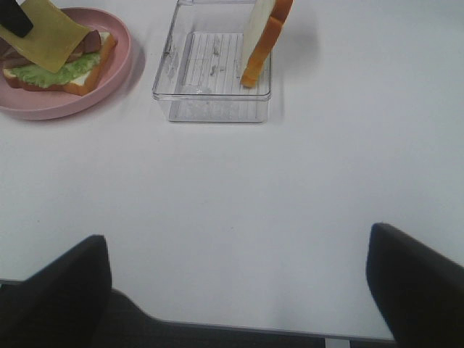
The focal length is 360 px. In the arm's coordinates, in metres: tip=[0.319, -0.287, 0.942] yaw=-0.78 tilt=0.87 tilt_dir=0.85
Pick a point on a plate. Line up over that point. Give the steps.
Plate: pixel (124, 69)
Going straight down, the gripper lands at: (242, 319)
Gap right in the image ≈ -0.143 m
Gap up in the image ≈ 0.293 m
Image right, in the arm's axes = (cos(yaw), sin(yaw)) = (cos(-0.78), sin(-0.78)) = (0.711, -0.703)
Image up, in the arm's axes = (-sin(yaw), cos(yaw)) = (0.703, 0.711)
Move = gap right * image right + gap up * image up = -0.143 * (0.711, -0.703) + 0.293 * (0.703, 0.711) = (0.104, 0.309) m
New position = tip + move = (0.319, -0.287) + (0.104, 0.309) = (0.423, 0.022) m
Distance to move = sqrt(0.104^2 + 0.309^2) = 0.326 m
Lined up to begin with (within 0.02 m)? 0.326 >= 0.02, so no
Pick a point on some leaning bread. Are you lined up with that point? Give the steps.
Leaning bread: pixel (264, 29)
Going straight down, the gripper lands at: (242, 319)
Gap right in the image ≈ 0.030 m
Gap up in the image ≈ 0.277 m
Image right, in the arm's axes = (cos(yaw), sin(yaw)) = (cos(-0.78), sin(-0.78)) = (0.711, -0.703)
Image up, in the arm's axes = (-sin(yaw), cos(yaw)) = (0.703, 0.711)
Move = gap right * image right + gap up * image up = 0.030 * (0.711, -0.703) + 0.277 * (0.703, 0.711) = (0.216, 0.176) m
New position = tip + move = (0.319, -0.287) + (0.216, 0.176) = (0.535, -0.111) m
Distance to move = sqrt(0.216^2 + 0.176^2) = 0.279 m
Lined up (within 0.02 m)? 0.279 >= 0.02, so no
